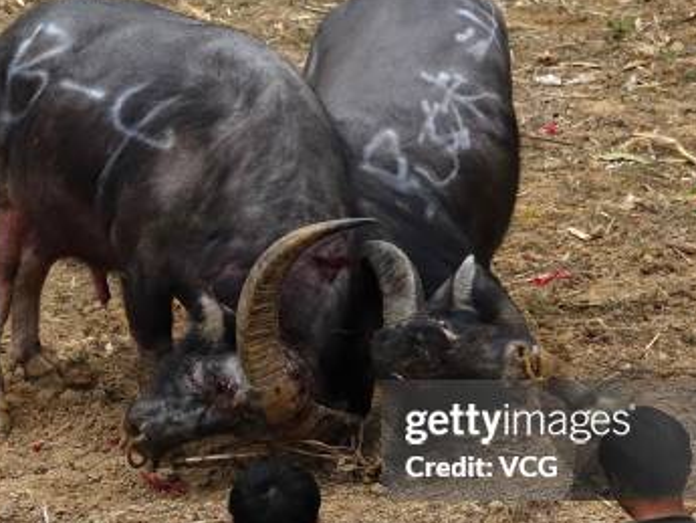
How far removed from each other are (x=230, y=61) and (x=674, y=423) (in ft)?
19.1

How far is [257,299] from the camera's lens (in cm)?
1189

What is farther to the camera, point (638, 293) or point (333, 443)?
point (638, 293)

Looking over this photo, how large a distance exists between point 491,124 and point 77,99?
188 centimetres

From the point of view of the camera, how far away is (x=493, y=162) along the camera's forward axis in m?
14.3

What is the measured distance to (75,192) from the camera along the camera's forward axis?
1349 centimetres

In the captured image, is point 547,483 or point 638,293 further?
point 638,293

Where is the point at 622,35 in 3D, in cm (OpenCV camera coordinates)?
(159, -131, 2014)

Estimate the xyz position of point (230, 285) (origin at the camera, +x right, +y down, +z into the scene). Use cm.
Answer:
(-42, 9, 1249)

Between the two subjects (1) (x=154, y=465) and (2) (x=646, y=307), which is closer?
(1) (x=154, y=465)

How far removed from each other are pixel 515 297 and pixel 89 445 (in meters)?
2.54

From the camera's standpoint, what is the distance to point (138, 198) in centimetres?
1294

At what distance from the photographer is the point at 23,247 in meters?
14.2

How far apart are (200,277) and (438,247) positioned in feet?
4.01

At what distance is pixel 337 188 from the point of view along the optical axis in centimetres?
1293

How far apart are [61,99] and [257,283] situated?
206 centimetres

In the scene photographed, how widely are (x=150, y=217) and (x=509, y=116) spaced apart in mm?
2348

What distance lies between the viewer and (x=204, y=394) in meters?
12.4

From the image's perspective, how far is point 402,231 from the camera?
13.3 metres

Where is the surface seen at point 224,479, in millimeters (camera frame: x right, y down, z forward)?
(-452, 800, 12745)

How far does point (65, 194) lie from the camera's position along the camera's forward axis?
1357 centimetres
